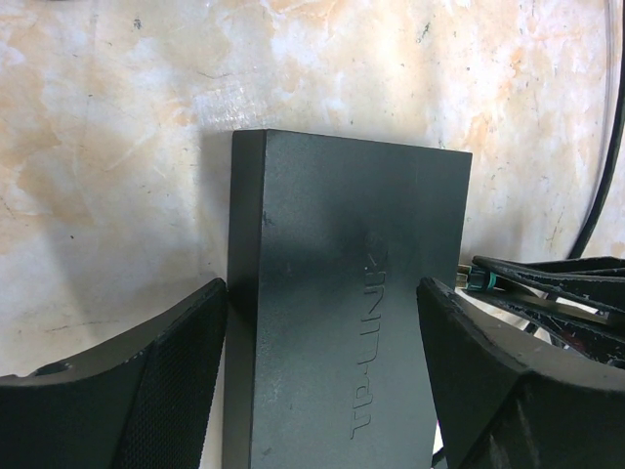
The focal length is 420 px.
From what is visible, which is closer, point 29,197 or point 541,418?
point 541,418

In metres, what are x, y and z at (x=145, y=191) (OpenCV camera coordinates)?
(-0.052, -0.013, 0.134)

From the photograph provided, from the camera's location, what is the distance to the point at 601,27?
0.265 metres

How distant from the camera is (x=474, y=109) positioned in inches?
8.34

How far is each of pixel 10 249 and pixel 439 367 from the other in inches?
4.94

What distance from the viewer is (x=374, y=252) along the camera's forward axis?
0.517 ft

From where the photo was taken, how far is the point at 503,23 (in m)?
0.212

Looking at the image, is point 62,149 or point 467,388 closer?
point 467,388

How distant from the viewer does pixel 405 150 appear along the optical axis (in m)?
0.157

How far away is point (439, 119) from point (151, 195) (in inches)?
5.35

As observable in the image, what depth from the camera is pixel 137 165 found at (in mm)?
131

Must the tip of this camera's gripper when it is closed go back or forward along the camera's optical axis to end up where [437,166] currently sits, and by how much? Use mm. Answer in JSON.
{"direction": "forward", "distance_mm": 19}

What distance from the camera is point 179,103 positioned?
0.442ft

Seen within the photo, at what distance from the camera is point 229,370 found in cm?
15.3

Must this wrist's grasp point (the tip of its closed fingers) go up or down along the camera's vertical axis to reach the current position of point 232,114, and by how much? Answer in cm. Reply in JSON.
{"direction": "up", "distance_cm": 6.0}

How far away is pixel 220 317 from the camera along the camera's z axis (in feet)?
0.449

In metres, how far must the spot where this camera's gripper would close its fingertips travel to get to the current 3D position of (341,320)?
0.015

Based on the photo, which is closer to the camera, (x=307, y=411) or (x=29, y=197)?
(x=29, y=197)

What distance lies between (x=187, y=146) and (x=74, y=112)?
3.3 cm

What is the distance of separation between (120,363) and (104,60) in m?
0.090

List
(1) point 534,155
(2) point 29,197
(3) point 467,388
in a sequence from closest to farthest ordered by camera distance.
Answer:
(3) point 467,388 → (2) point 29,197 → (1) point 534,155

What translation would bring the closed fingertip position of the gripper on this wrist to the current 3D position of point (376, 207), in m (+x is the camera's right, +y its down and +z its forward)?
(0.020, -0.029, 0.005)

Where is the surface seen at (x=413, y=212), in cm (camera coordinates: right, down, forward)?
(4.0, -0.9, 16.5)

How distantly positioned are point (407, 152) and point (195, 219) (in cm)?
8.1

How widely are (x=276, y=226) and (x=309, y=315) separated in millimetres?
35

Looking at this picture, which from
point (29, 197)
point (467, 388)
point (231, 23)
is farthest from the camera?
point (231, 23)

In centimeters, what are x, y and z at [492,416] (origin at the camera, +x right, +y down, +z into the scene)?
(3.6, 3.7, 8.3)
